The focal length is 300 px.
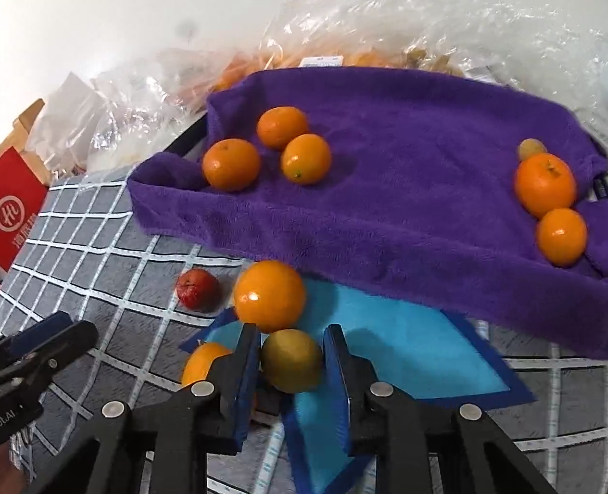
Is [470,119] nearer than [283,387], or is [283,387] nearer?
[283,387]

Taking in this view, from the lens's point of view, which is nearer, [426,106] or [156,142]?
[426,106]

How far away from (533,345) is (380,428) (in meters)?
0.10

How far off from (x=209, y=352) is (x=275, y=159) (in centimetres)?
15.1

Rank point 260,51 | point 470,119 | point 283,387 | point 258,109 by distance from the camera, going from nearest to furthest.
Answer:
1. point 283,387
2. point 470,119
3. point 258,109
4. point 260,51

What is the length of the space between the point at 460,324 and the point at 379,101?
0.21m

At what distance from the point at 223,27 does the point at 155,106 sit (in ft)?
0.65

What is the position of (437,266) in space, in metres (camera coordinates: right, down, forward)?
(0.054, 0.007, 0.113)

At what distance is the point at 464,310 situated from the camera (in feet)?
0.39

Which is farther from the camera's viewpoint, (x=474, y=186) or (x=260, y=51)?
(x=260, y=51)

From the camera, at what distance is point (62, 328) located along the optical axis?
0.15 meters

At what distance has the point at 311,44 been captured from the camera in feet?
0.98

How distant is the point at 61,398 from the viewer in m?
0.12

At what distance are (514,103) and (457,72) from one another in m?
0.07

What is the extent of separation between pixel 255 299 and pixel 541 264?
0.401 feet

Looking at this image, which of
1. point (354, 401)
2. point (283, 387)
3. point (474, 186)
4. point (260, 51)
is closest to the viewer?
point (354, 401)

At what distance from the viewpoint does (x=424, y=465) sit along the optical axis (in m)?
0.05

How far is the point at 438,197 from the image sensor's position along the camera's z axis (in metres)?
0.17

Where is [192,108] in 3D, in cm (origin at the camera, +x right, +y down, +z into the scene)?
(-11.7, -14.8, 27.6)

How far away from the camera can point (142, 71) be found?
304 mm

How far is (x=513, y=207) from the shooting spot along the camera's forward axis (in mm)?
144

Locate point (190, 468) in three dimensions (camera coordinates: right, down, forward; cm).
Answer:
(-2.3, 4.6, 4.6)

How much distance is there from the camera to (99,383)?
131 millimetres
